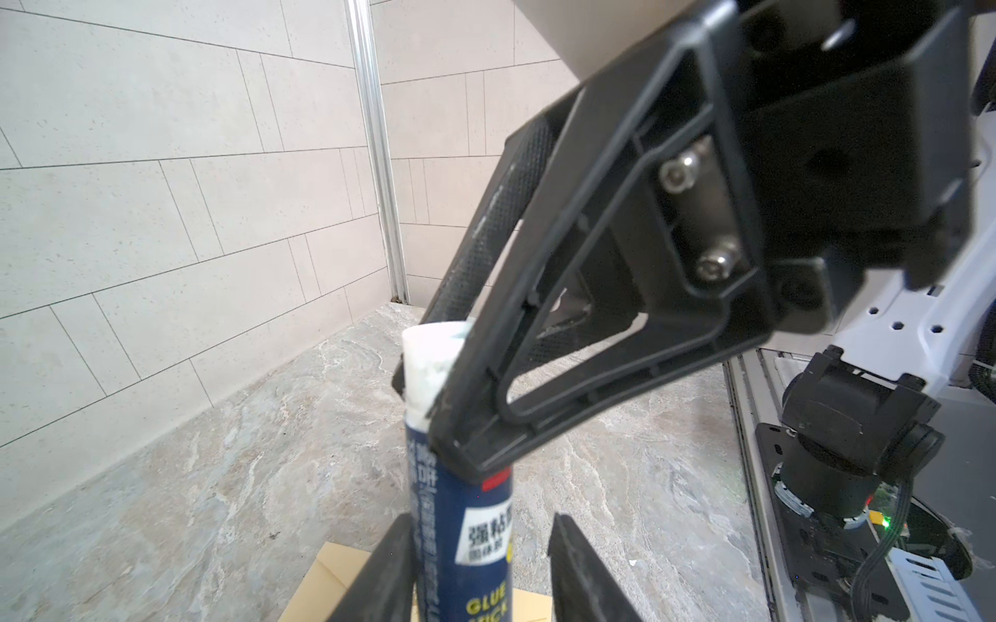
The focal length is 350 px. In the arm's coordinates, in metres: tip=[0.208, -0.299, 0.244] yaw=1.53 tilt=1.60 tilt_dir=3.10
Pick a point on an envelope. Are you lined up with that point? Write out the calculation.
Envelope: pixel (330, 577)
Spot straight below the gripper: (478, 532)
Gap right in the picture ~ -0.151 m
Gap up in the picture ~ 0.138 m, ignoring height (the point only appears below the landing spot because of the viewpoint)
Picture right, in the arm's axes = (cos(yaw), sin(yaw)) = (cos(1.53), sin(1.53)) = (0.041, 0.999)
Picture up, in the arm's axes = (-sin(yaw), cos(yaw)) = (-0.999, 0.041)
Move = gap right * picture right + gap up * picture up = -0.151 * (0.041, 0.999) + 0.138 * (-0.999, 0.041) = (-0.144, -0.145) m
Goal = tip + move = (0.208, -0.299) + (-0.144, -0.145) = (0.064, -0.444) m
Length of the move = sqrt((-0.144)**2 + (-0.145)**2) = 0.204 m
Lined up (within 0.02 m)? 0.204 >= 0.02, so no
